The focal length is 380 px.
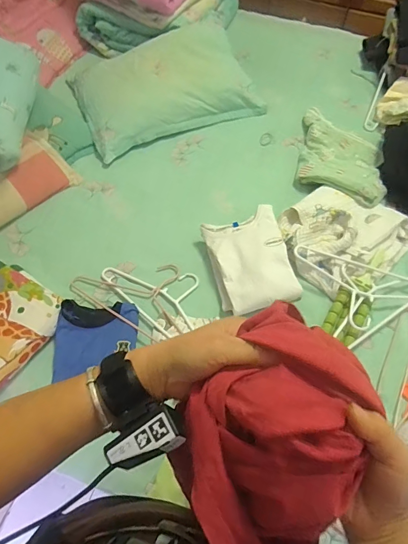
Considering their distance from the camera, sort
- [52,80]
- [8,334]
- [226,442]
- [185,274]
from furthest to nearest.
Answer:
[52,80]
[185,274]
[8,334]
[226,442]

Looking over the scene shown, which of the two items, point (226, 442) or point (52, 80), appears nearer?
point (226, 442)

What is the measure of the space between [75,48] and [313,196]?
1119 mm

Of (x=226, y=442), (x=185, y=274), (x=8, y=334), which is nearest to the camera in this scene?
(x=226, y=442)

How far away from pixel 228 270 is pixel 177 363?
2.096ft

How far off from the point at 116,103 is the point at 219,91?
0.344 meters

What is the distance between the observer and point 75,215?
3.601ft

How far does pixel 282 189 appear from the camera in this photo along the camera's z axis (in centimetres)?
117.6

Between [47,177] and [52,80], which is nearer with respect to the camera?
[47,177]

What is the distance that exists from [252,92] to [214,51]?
18.4 centimetres

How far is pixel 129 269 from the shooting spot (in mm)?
1021

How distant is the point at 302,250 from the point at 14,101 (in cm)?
88.0

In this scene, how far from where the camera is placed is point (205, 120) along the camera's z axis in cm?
128.0

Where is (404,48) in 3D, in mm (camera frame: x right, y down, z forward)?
(666, -741, 1261)

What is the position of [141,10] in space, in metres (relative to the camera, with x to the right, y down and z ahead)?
(-0.219, -0.916, 1.330)

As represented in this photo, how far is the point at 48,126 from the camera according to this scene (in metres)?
1.178

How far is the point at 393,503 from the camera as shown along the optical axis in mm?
288

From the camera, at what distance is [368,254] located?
100.6cm

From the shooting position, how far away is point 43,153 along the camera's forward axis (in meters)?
1.078

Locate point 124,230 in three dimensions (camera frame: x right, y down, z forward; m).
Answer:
(-0.226, -0.119, 1.084)

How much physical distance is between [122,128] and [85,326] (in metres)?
0.662

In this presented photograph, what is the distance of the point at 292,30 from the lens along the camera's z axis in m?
1.542
